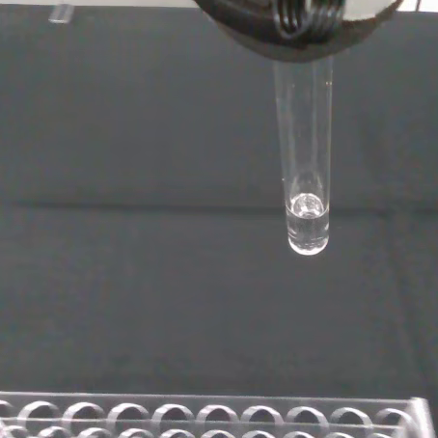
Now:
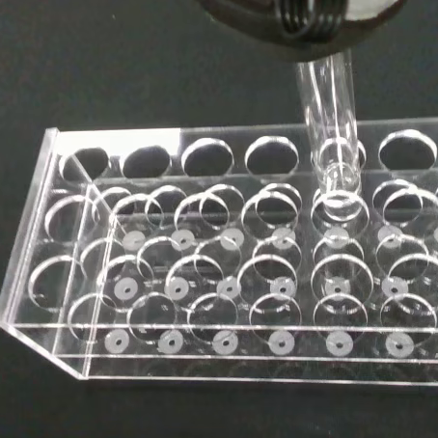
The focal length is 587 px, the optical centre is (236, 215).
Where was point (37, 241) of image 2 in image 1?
out of view
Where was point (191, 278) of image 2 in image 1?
out of view
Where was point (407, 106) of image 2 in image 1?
[239, 355]
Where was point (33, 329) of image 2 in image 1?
out of view
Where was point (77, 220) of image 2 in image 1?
out of view
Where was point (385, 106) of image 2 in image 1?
[223, 354]
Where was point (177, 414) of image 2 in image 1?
out of view
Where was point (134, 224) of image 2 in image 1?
out of view
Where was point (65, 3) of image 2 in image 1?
out of view
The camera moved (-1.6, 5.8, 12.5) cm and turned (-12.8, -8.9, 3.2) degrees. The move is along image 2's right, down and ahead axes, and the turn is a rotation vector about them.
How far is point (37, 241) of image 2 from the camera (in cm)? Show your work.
Match in image 1: out of view, so can't triangulate
Estimated depth ≈ 20.9 cm
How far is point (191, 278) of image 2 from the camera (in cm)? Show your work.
Match in image 1: out of view, so can't triangulate
Estimated depth ≈ 26.6 cm
